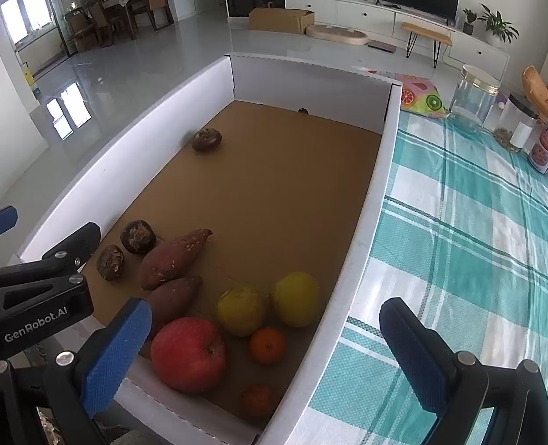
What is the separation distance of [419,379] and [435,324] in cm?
22.4

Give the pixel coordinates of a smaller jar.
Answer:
(518, 130)

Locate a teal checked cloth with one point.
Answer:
[502, 271]

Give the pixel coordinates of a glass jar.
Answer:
[474, 99]

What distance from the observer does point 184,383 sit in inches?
7.16

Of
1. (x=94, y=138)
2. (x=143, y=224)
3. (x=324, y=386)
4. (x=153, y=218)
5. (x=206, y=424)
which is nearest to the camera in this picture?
(x=206, y=424)

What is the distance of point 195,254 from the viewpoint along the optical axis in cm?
28.6

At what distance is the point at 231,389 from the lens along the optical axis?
21.6 centimetres

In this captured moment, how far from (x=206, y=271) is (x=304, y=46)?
2.375 meters

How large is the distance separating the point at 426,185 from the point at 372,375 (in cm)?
27.7

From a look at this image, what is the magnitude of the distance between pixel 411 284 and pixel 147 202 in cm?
34.9

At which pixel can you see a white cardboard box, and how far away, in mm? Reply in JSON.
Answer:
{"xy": [366, 227], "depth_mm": 201}

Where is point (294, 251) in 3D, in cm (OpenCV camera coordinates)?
(2.3, 3.2, 29.9)

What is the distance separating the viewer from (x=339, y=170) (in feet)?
1.208

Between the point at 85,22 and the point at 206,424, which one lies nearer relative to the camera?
the point at 206,424

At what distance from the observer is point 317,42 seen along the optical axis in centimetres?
207.3

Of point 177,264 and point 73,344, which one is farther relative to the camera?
point 177,264

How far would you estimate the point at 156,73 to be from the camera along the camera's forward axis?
1956 mm

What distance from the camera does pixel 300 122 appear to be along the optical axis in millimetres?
435

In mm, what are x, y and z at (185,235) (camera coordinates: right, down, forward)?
(-106, 15, 314)

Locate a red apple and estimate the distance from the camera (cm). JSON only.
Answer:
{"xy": [189, 353], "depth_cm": 18.8}

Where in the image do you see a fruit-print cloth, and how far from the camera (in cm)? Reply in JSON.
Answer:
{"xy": [423, 97], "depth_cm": 44.5}

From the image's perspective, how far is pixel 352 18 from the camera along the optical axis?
6.746ft
